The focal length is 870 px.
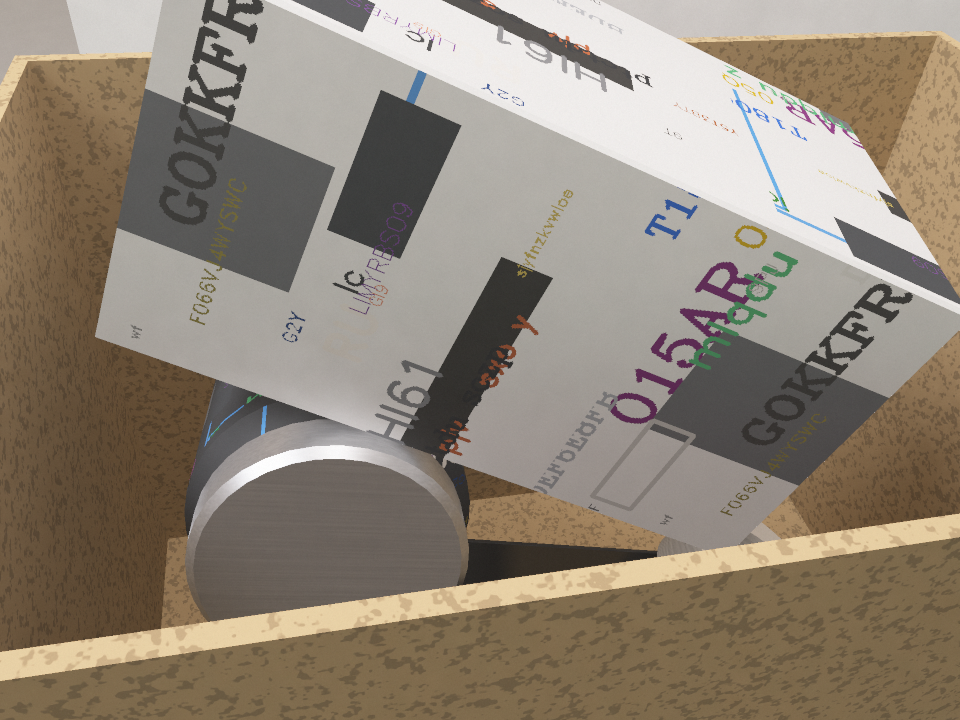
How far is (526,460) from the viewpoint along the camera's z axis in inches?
7.57

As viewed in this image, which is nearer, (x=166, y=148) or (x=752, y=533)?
(x=166, y=148)

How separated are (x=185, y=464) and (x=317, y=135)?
24.8 cm

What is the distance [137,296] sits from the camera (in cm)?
16.9

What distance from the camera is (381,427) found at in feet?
0.62

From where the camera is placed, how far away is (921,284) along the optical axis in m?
0.16

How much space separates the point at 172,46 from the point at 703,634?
0.409ft

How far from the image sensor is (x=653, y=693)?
5.77 inches

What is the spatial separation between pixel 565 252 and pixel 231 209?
6.0cm

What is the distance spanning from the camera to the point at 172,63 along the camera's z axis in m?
0.14

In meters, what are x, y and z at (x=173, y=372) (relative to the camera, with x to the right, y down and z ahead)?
(-0.115, 0.005, 0.328)

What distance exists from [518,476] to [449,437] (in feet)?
0.06

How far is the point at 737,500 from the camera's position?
0.645 ft

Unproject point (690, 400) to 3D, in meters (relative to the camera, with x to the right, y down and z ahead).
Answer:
(0.043, 0.008, 0.179)

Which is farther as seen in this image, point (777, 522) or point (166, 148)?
point (777, 522)

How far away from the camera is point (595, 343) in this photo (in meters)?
0.17

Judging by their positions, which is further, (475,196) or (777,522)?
(777,522)

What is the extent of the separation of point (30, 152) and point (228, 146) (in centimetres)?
12.5

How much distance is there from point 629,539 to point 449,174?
0.29 metres

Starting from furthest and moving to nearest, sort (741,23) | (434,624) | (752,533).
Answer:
(741,23) → (752,533) → (434,624)

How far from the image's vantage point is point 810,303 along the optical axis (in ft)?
0.53

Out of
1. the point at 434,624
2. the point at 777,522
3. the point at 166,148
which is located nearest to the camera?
the point at 434,624

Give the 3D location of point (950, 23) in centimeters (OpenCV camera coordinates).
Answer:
(33.3, -23.8, 61.7)
